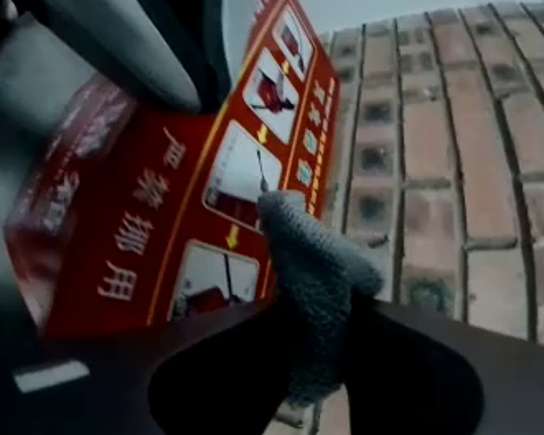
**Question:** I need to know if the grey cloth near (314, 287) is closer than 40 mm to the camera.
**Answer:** no

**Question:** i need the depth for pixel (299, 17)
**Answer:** 215 mm

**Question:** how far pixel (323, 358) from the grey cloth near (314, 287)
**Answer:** 26 mm

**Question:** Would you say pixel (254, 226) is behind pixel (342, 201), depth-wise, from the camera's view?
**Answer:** no

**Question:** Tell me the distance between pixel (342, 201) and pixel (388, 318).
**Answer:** 199 mm

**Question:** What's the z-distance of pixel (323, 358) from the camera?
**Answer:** 84 mm

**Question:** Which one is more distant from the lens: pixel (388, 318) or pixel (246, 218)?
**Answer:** pixel (246, 218)

